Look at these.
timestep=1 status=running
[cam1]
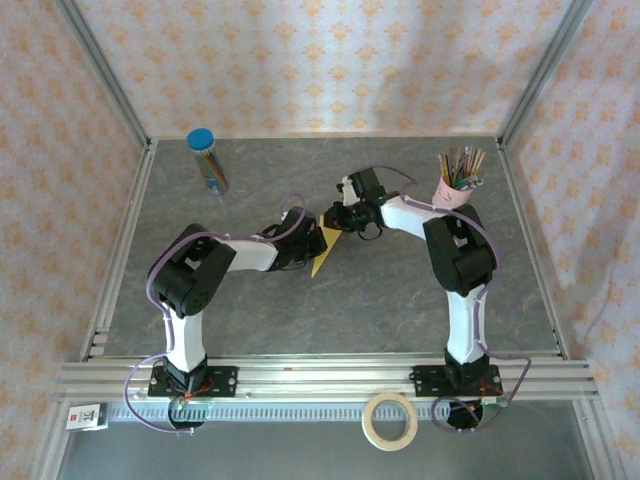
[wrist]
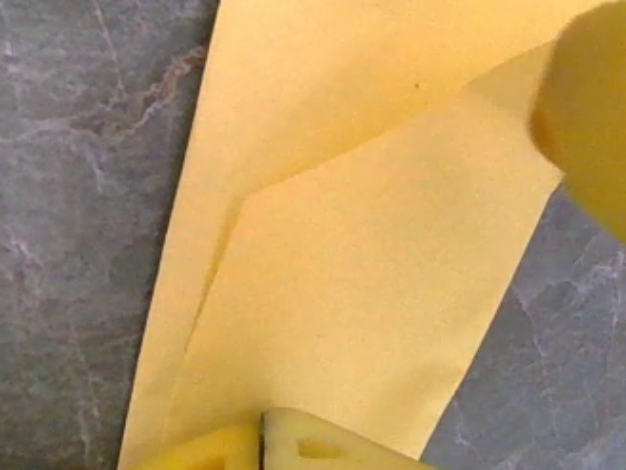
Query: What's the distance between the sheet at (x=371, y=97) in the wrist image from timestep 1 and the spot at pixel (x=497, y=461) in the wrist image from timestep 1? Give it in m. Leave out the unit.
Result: 0.067
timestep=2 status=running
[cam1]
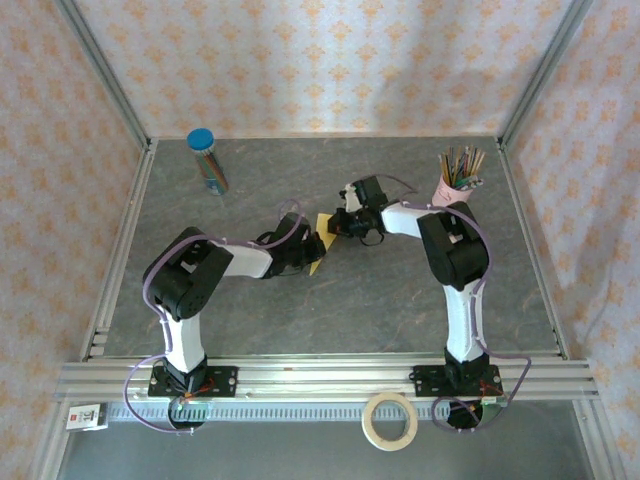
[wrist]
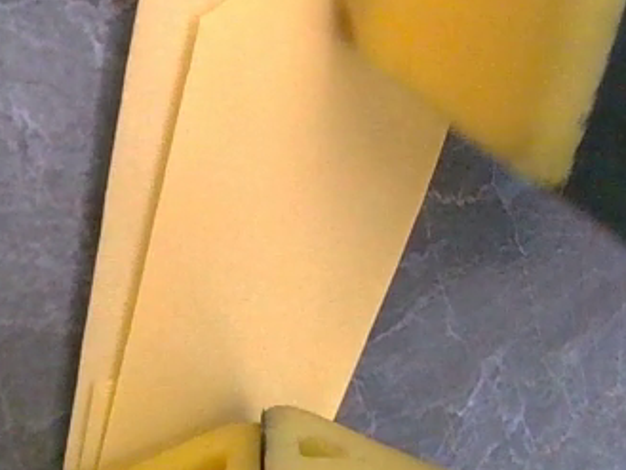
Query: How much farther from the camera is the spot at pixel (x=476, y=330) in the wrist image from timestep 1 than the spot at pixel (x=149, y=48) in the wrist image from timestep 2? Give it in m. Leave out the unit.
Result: 0.040
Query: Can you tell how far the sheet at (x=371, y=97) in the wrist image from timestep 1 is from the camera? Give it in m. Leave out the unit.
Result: 0.103
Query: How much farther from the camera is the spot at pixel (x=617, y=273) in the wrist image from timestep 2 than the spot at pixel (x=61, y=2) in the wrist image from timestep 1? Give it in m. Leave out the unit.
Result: 0.087
